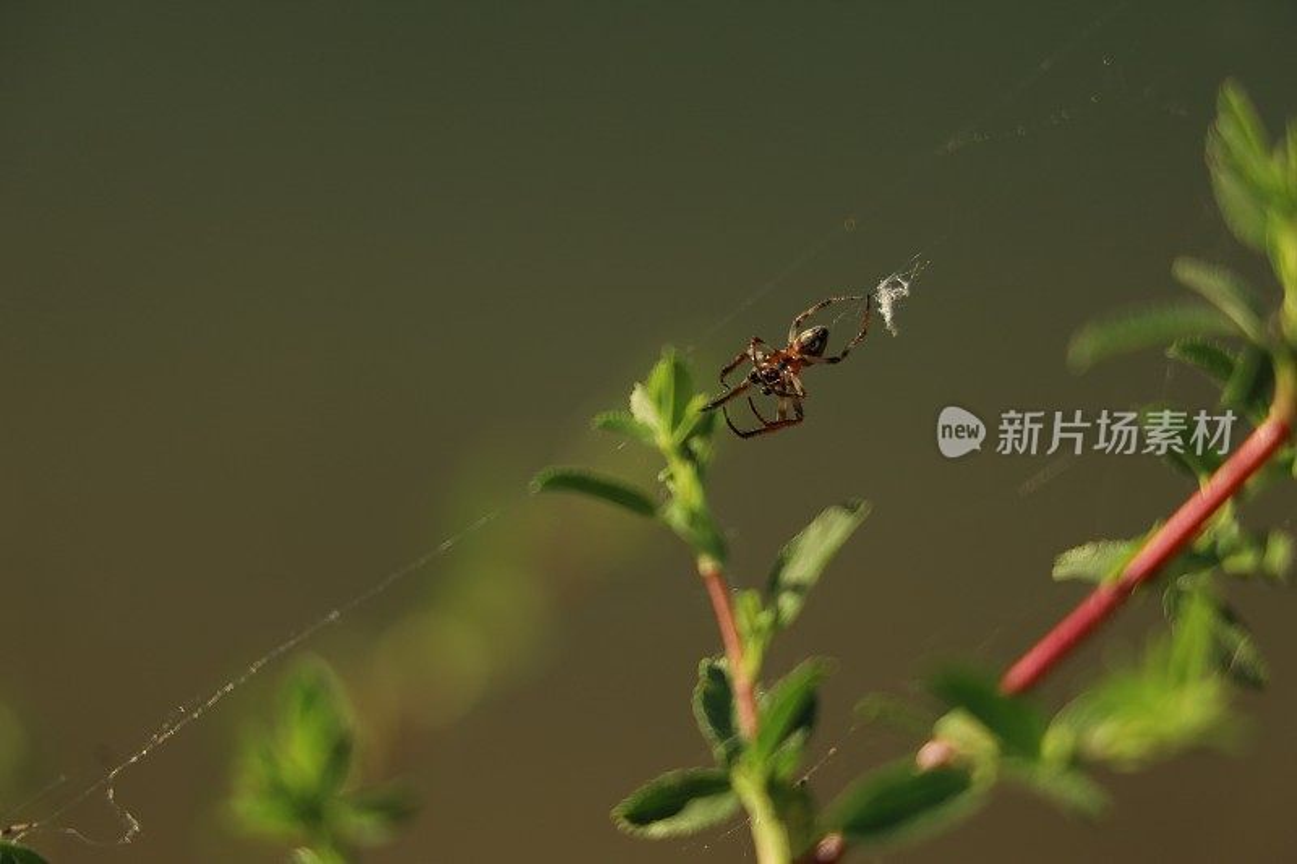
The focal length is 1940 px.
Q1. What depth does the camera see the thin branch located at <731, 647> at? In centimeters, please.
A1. Roughly 17.7 centimeters from the viewpoint.

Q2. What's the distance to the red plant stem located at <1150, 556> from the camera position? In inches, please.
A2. The depth is 6.2 inches.

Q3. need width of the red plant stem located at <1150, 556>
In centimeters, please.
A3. Looks like 0.2 centimeters.

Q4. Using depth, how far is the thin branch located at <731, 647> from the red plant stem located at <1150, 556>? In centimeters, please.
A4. Straight line: 4.0 centimeters.

